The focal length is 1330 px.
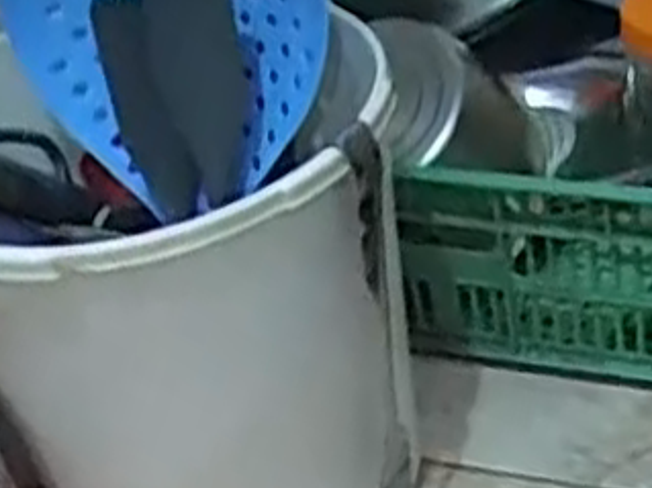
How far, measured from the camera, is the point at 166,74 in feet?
2.127

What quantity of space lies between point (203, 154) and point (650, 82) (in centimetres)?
32.1

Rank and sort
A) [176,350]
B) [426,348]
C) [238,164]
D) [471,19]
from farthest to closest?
1. [471,19]
2. [426,348]
3. [238,164]
4. [176,350]

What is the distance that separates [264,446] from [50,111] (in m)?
0.202

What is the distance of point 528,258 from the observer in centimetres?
75.6

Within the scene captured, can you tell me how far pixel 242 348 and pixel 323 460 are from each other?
0.269 ft

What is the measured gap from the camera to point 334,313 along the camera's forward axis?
57.7cm

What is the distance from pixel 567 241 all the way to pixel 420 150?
142mm

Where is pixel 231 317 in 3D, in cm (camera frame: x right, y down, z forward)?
(-4.0, 3.2, 58.2)

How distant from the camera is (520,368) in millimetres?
795

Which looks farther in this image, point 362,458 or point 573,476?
point 573,476

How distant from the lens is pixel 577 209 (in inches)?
27.72

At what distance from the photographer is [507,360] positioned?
800 millimetres

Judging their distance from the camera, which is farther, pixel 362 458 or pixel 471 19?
pixel 471 19

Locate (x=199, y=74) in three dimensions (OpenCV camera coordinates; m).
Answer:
(-0.060, -0.081, 0.654)

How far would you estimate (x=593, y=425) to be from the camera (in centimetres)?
74.6

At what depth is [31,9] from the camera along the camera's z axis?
680mm

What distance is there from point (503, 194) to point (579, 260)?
0.206 feet

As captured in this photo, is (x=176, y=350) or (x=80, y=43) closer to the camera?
(x=176, y=350)

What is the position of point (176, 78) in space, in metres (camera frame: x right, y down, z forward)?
(-0.070, -0.078, 0.651)

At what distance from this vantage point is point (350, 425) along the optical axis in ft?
2.059

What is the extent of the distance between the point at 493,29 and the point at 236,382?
52.1cm

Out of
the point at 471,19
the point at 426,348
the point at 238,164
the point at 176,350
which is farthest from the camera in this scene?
the point at 471,19
